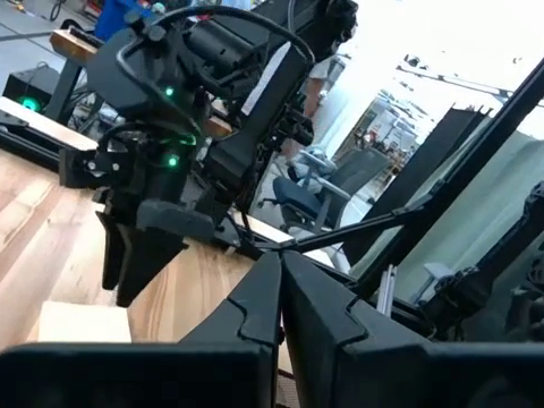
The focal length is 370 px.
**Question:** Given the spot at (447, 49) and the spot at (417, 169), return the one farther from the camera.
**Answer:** spot at (447, 49)

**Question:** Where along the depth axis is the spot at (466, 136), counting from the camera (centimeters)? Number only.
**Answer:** 298

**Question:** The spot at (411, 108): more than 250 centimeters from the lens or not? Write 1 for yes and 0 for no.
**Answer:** 1

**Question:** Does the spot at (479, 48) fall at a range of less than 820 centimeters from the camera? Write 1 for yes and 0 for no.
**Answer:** 1

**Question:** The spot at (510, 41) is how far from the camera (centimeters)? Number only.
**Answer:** 357

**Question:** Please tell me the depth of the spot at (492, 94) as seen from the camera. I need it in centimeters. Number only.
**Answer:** 382

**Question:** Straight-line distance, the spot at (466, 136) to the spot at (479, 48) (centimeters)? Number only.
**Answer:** 147

